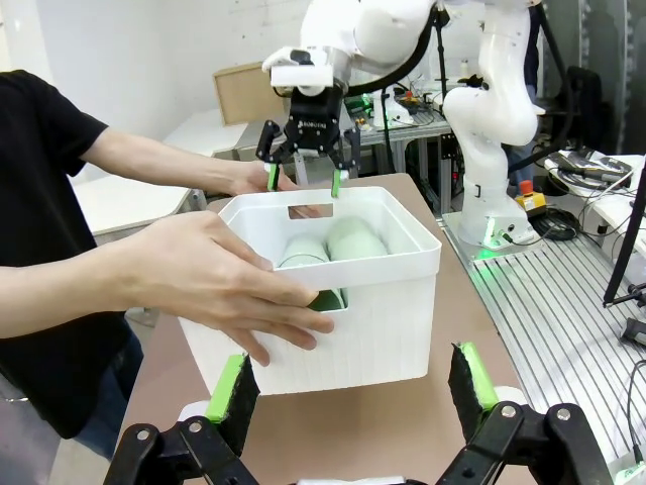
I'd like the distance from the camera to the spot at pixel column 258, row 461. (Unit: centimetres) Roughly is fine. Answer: Estimated at 41 centimetres.
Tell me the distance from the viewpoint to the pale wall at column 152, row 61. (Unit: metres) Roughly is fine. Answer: Around 2.47 metres.
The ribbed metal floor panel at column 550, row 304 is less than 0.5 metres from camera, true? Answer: no
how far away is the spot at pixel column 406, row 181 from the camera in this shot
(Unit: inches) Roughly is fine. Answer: 39 inches, roughly.
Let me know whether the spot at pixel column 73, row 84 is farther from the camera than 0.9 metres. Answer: yes
